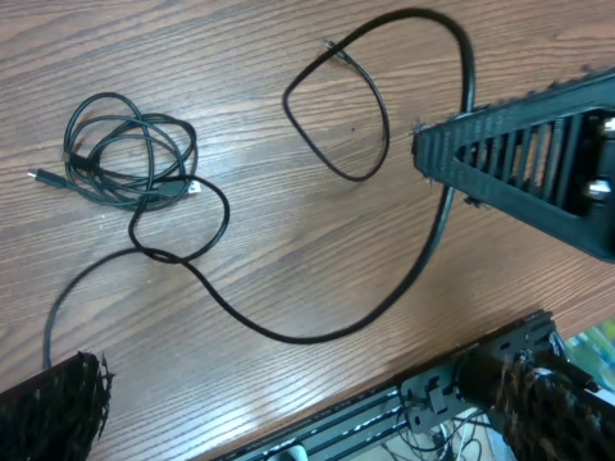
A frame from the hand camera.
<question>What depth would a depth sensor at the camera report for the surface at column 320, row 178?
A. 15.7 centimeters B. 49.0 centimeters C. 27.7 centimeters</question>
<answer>B.</answer>
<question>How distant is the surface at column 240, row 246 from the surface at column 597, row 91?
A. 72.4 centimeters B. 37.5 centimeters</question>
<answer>B.</answer>
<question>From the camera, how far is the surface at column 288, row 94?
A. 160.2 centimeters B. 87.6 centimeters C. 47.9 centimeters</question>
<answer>C.</answer>
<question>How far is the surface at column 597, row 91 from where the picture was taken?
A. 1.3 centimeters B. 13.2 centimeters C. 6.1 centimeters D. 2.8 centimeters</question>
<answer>B.</answer>
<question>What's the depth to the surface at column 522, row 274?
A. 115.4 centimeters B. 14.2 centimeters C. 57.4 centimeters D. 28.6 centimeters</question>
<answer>C.</answer>
